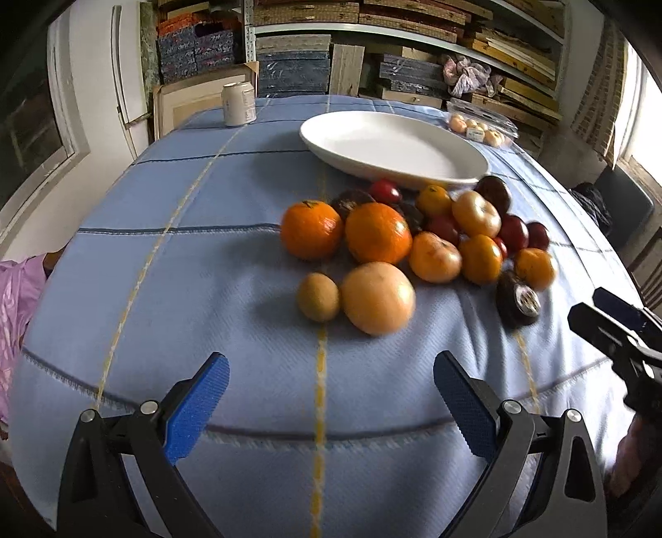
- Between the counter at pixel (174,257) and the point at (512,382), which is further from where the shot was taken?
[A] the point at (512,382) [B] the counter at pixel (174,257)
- [B] the counter at pixel (174,257)
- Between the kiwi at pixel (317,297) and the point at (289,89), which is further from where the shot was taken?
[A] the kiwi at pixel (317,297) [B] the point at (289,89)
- [B] the point at (289,89)
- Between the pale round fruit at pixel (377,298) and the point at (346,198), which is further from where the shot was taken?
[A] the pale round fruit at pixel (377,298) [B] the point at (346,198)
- [B] the point at (346,198)
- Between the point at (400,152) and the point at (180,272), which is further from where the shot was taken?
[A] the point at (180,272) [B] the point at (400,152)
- [B] the point at (400,152)
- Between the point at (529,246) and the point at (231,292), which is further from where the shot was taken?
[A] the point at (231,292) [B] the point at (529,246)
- [B] the point at (529,246)
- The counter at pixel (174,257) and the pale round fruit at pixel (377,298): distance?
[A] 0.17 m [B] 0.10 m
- [A] 0.17 m
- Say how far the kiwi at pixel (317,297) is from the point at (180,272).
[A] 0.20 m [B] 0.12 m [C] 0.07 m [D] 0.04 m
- [B] 0.12 m
